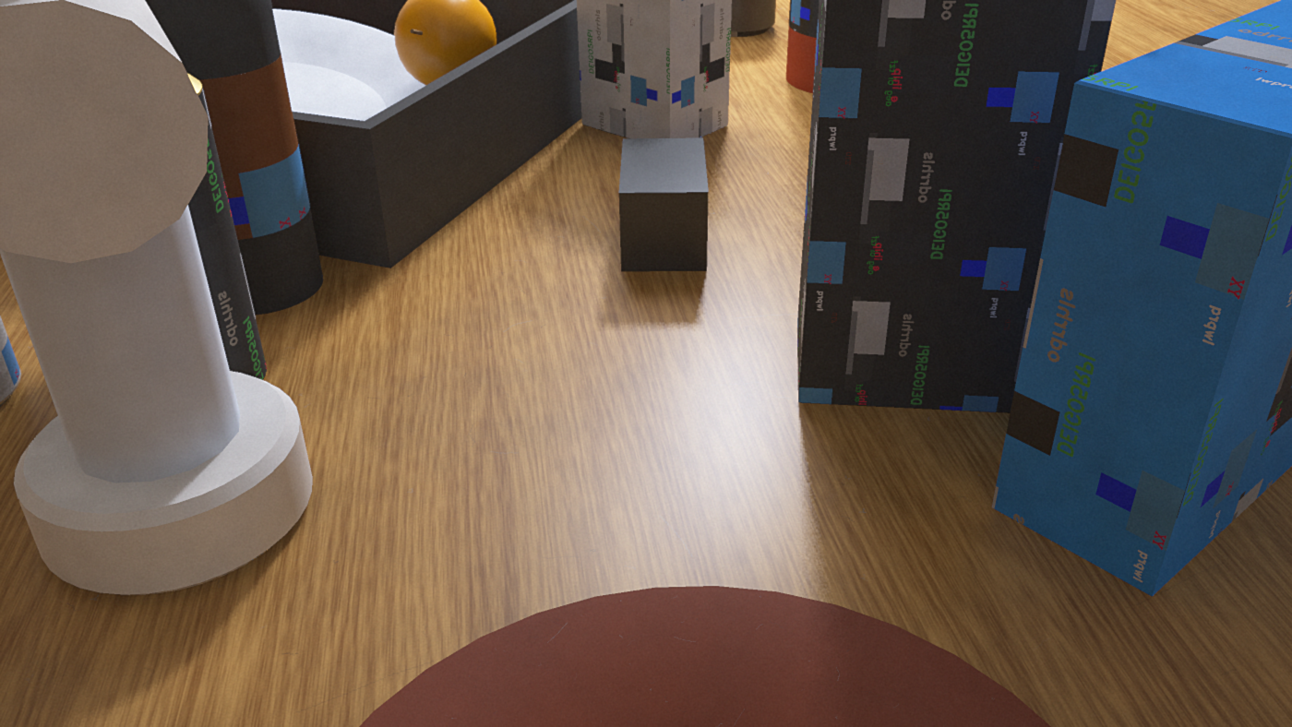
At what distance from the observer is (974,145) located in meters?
0.40

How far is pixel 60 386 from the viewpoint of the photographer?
1.146 feet

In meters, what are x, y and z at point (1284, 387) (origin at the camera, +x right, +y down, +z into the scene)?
(0.212, 0.008, 0.368)

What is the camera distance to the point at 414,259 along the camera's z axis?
580 mm

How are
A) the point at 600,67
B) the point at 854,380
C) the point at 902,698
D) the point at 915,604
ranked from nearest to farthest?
the point at 902,698
the point at 915,604
the point at 854,380
the point at 600,67

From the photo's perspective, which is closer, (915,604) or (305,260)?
(915,604)

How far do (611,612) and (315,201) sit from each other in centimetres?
32.0

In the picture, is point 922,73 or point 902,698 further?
point 922,73

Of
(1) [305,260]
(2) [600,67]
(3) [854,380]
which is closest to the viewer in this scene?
(3) [854,380]

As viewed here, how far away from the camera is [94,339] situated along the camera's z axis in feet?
1.10

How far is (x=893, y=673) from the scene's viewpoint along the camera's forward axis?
0.32 meters

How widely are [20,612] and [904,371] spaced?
1.085ft

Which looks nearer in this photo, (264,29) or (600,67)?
(264,29)

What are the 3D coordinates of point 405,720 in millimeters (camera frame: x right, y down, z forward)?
(-67, 99, 308)

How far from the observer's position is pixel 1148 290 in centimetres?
32.4

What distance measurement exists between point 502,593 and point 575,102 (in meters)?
0.46

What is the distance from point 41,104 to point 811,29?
585 mm

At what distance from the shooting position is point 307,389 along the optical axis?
0.48 metres

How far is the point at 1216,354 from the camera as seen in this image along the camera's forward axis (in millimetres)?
315

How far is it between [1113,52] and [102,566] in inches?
32.05

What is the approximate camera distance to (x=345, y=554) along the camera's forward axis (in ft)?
1.27

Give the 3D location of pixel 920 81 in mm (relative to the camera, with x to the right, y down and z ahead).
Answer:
(96, -98, 385)

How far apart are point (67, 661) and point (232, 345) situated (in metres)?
0.14
